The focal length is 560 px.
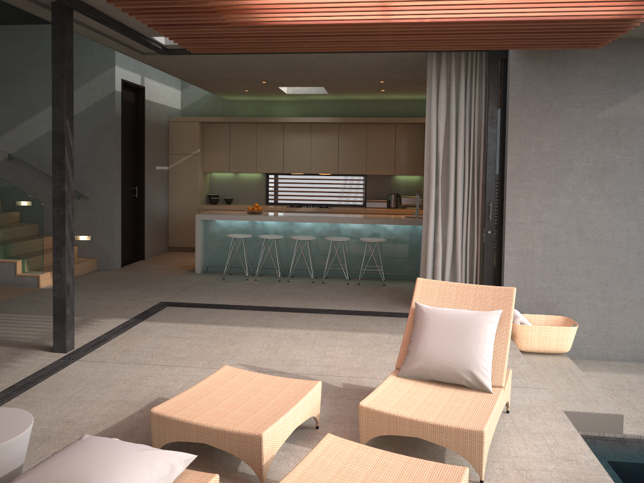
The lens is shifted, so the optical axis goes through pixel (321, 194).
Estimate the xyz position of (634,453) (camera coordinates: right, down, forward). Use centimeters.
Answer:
(215, 178, 382)

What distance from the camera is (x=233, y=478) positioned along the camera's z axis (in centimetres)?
288

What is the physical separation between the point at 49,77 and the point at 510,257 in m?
7.25

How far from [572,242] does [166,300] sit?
182 inches

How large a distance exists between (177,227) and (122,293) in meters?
3.63

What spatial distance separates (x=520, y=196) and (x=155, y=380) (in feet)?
12.8

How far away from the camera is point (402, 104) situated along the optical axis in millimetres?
10595

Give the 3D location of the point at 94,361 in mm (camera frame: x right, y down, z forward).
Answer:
(-1881, 1379, 4586)

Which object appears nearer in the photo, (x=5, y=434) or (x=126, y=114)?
(x=5, y=434)

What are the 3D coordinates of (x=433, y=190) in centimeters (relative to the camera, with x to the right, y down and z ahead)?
(124, -5, 619)

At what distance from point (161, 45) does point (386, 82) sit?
11.9 feet

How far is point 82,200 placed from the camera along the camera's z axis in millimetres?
8639

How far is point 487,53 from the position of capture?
20.2 feet

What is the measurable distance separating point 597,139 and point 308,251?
4.32 meters

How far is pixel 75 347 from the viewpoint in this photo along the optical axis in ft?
16.0

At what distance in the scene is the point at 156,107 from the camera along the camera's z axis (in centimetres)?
999

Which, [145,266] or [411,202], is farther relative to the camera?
[411,202]

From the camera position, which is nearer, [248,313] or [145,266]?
[248,313]

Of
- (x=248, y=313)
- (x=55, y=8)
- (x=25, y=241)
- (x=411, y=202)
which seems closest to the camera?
(x=55, y=8)

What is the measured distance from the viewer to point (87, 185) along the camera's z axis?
339 inches

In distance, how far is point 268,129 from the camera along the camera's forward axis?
1054cm

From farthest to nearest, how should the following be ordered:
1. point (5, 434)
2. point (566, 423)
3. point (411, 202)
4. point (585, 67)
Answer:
point (411, 202) → point (585, 67) → point (566, 423) → point (5, 434)

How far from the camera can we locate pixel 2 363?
4.45m
